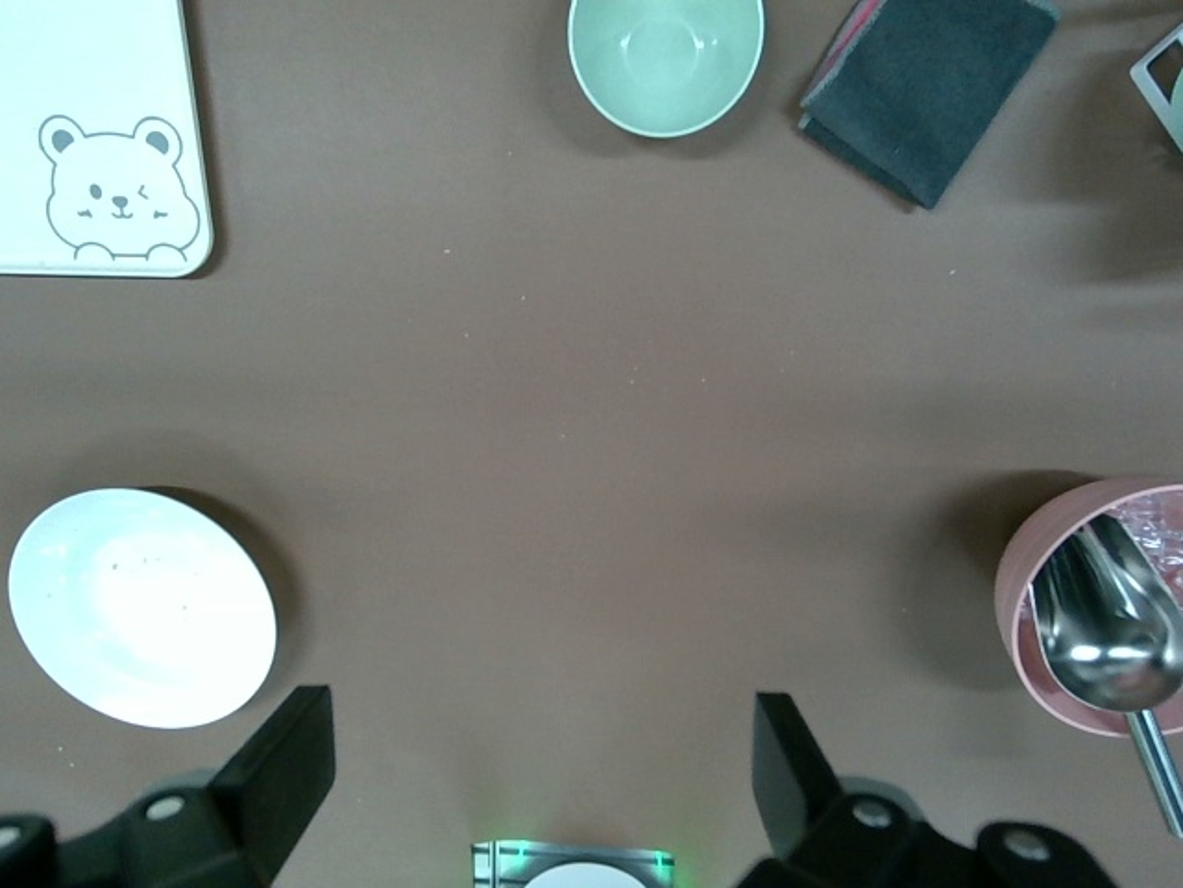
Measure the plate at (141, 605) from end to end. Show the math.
Real size ≈ 22.8 cm
Opposite edges: (17, 545), (266, 670)
Size in the image = √((266 - 17)² + (670 - 545)²) = 279 px
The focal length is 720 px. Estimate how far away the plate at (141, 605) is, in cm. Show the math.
Depth = focal length · real size / size in the image = 720 · 22.8 / 279 = 58.8 cm
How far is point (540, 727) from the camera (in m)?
0.654
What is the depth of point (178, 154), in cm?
51.5
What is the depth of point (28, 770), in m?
0.693
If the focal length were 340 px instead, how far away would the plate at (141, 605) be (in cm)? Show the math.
Depth = focal length · real size / size in the image = 340 · 22.8 / 279 = 27.8 cm
